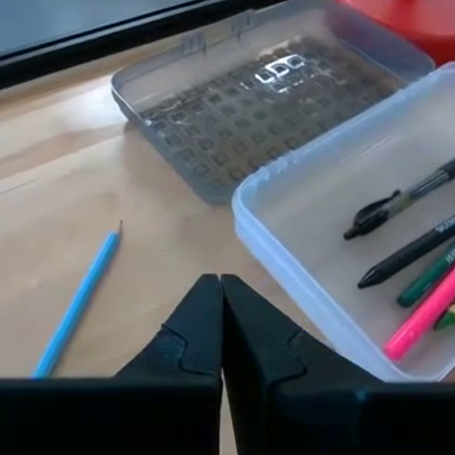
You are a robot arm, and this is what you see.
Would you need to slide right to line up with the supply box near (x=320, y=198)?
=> Yes.
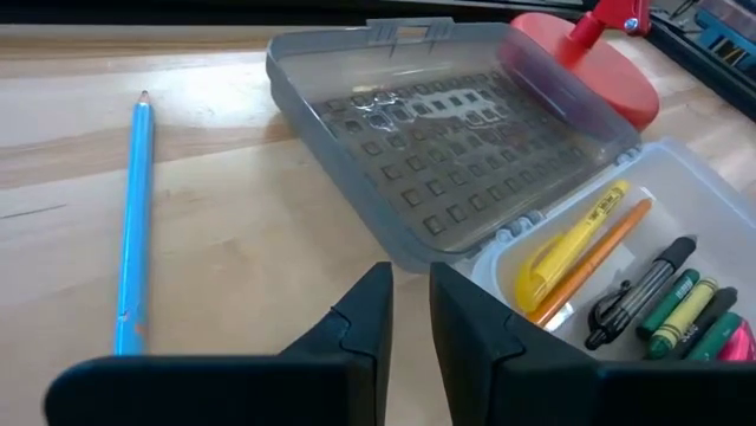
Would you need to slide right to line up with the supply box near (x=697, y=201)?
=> Yes.
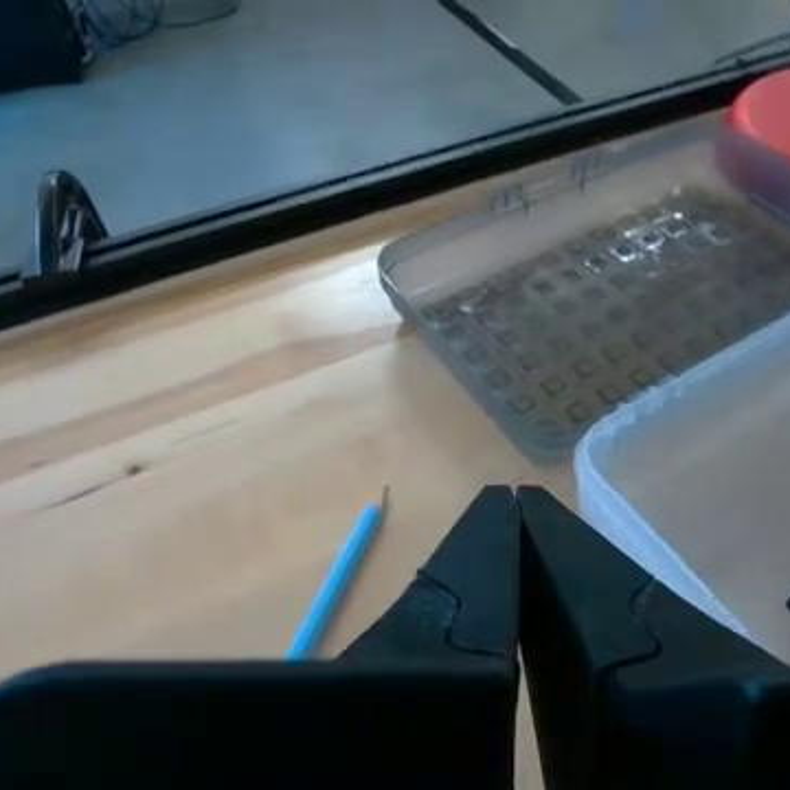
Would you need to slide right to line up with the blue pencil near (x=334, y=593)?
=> No.
